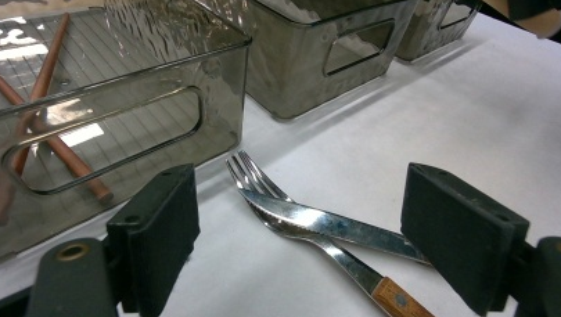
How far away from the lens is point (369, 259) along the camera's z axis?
164mm

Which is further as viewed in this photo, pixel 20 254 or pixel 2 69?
pixel 2 69

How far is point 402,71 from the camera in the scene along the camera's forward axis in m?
0.319

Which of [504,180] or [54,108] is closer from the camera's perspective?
[54,108]

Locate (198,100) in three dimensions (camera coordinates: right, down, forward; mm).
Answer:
(-42, -30, 155)

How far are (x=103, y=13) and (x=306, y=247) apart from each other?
0.323 m

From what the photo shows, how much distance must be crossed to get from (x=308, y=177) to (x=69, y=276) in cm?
15.6

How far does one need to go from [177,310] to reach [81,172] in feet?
0.309

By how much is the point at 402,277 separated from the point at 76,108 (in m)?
0.172

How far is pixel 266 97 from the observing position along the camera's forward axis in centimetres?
23.0

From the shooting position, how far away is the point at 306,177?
19.8cm

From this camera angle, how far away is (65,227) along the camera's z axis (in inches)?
5.74

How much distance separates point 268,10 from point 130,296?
6.90 inches

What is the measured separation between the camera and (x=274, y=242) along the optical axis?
0.537 ft

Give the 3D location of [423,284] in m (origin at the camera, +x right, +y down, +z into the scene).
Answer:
(0.075, 0.067, 0.158)

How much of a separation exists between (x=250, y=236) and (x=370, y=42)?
22.0 cm

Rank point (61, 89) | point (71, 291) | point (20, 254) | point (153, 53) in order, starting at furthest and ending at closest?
point (153, 53) > point (61, 89) > point (20, 254) > point (71, 291)

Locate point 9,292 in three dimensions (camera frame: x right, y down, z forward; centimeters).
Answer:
(-11.7, 5.8, 12.7)

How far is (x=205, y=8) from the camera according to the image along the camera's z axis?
7.05 inches

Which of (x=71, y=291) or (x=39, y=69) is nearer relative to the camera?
(x=71, y=291)

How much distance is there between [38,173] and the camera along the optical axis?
120 mm

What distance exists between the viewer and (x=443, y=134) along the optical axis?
0.252m

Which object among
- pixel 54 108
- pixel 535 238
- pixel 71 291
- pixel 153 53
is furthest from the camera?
pixel 153 53
